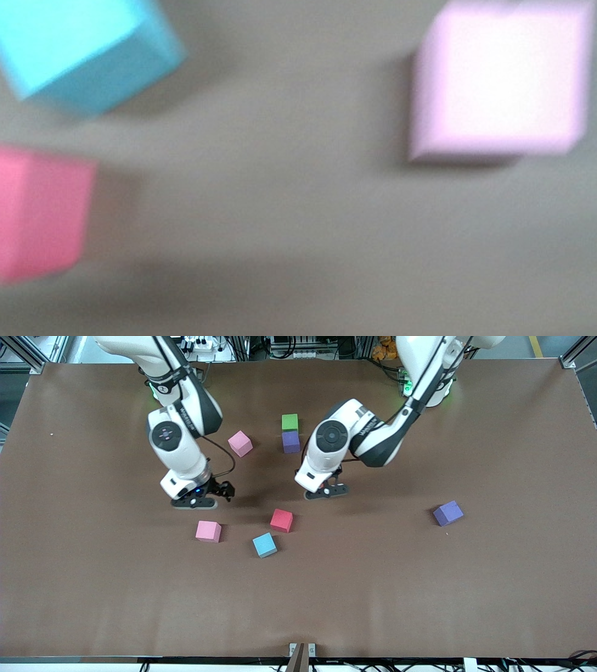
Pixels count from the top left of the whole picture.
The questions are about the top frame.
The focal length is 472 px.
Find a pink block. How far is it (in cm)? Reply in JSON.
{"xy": [505, 77], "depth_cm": 20.4}
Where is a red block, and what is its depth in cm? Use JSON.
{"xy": [8, 207], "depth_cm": 21.2}
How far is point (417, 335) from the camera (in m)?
0.28
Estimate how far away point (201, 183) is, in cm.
27.1
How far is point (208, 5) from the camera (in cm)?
26.2
